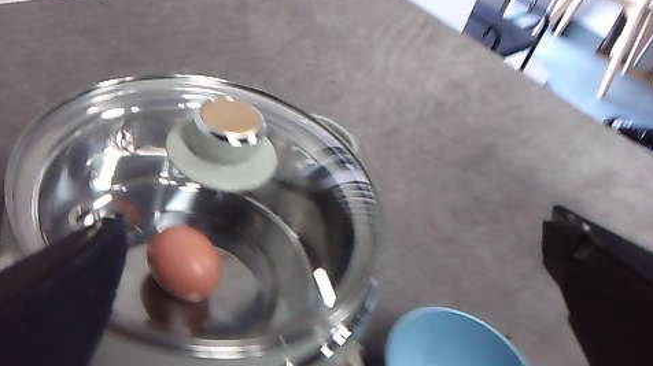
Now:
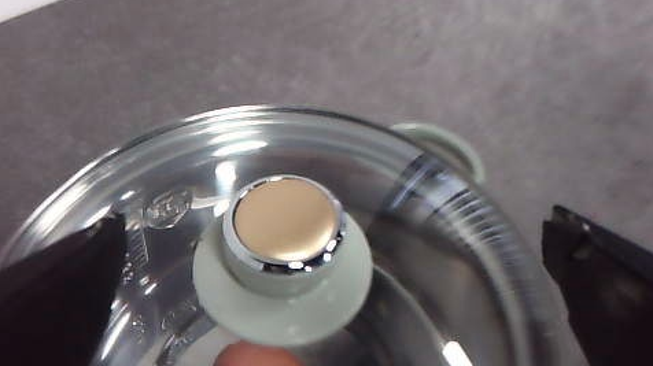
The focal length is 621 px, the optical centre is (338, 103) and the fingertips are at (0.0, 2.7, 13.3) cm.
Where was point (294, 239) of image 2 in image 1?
[234, 128]
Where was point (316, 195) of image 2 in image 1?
[252, 113]
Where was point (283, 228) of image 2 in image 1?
[229, 121]
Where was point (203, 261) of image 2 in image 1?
[173, 140]
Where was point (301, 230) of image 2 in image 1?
[238, 126]
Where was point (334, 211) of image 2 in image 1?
[259, 123]
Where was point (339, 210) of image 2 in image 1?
[263, 123]
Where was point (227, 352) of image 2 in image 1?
[163, 230]
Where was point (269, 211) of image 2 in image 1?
[223, 112]
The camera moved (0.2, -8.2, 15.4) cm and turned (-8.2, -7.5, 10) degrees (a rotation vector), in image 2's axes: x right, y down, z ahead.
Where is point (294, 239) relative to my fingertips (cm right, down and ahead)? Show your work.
In image 1: (234, 128)
Lens distortion: small
Corrected for the turn = (234, 128) rotated by (8.2, 7.5, -10) degrees = (314, 50)
Shift in y = 50 - 239 = -189 px
Pixels from centre = 50 - 103 = -53 px
Depth = (focal length * move down - pixels from centre * move ahead) / shift = (621 * (-8.2) - (-53) * 15.4) / (-189) = (-5092.2 - (-816.2)) / (-189) = -4276 / (-189) = 22.6 cm
Right of the camera = (x - centre x) * depth / focal length = (294 - 338) * 22.6 / 621 = -1.6 cm
Down from the camera = (y - centre y) * depth / focal length = (239 - 103) * 22.6 / 621 = 4.9 cm
From the fingertips = (right, down, depth) - fingertips = (-1.6, 4.9, 22.6) - (0.0, 2.7, 13.3) = (-1.6, 2.2, 9.3) cm
Between the fingers? no
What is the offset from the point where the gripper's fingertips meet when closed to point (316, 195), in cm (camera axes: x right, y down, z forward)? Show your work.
In image 1: (252, 113)
Lens distortion: small
Corrected for the turn = (252, 113) rotated by (8.2, 7.5, -10) degrees = (329, 32)
Shift in y = 32 - 195 = -163 px
Pixels from centre = 32 - 103 = -71 px
Depth = (focal length * move down - pixels from centre * move ahead) / shift = (621 * (-8.2) - (-71) * 15.4) / (-163) = (-5092.2 - (-1093.4)) / (-163) = -3998.8 / (-163) = 24.5 cm
Right of the camera = (x - centre x) * depth / focal length = (316 - 338) * 24.5 / 621 = -0.9 cm
Down from the camera = (y - centre y) * depth / focal length = (195 - 103) * 24.5 / 621 = 3.6 cm
From the fingertips = (right, down, depth) - fingertips = (-0.9, 3.6, 24.5) - (0.0, 2.7, 13.3) = (-0.9, 0.9, 11.2) cm
Between the fingers? no
